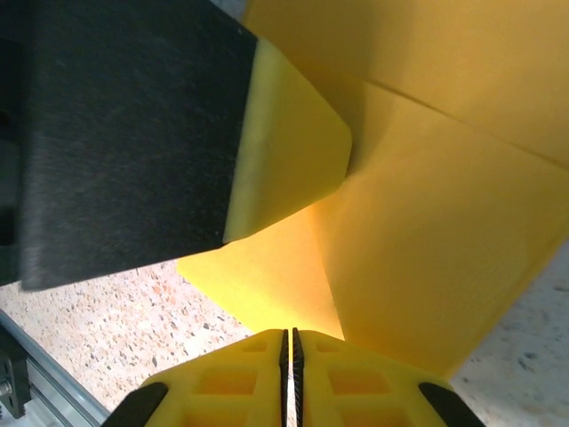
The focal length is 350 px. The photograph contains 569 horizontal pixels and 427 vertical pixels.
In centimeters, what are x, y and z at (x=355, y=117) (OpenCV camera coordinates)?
(1.8, -2.5, 8.9)

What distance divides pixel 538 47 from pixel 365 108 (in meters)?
0.036

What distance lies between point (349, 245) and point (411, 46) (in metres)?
0.051

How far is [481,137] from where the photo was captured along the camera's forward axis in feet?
0.246

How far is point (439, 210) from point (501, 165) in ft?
0.053

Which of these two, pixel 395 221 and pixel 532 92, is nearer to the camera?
pixel 532 92

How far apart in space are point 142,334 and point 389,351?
12.2 centimetres

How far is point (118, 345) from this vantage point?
183mm

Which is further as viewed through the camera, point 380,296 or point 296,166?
point 380,296

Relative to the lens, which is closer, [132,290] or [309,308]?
[309,308]

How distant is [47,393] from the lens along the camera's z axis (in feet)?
0.847

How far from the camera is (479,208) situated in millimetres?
78

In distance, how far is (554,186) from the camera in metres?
0.070

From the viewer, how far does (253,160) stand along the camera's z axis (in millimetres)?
60

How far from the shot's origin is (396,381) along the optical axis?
0.063 m

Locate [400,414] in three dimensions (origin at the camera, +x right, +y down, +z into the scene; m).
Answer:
(0.019, 0.032, 0.057)

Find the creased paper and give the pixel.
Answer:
(444, 223)

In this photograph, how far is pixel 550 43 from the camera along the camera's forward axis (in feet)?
0.215
